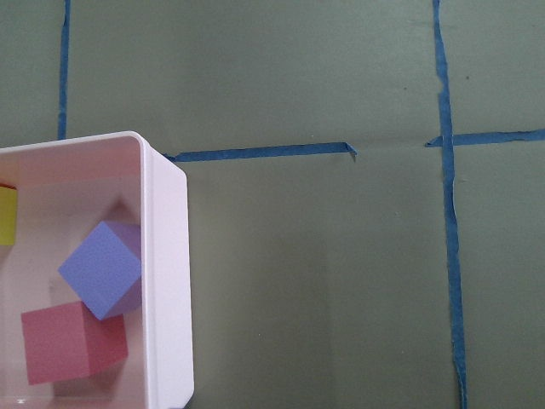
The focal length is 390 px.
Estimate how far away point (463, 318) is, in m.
0.340
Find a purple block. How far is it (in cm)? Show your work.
Position in the image: (103, 270)
Endpoints: (100, 222), (100, 319)
Apparent size = 319 − 222 = 97 px
Real size ≈ 8.2 cm
Distance = focal length × real size / apparent size = 390 × 8.2 / 97 = 33.0 cm
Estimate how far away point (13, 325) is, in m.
0.417
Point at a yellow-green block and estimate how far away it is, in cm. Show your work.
Position in the image: (8, 195)
Endpoints: (8, 187), (8, 244)
Apparent size = 244 − 187 = 57 px
Real size ≈ 6.1 cm
Distance = focal length × real size / apparent size = 390 × 6.1 / 57 = 41.7 cm
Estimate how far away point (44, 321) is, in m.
0.343
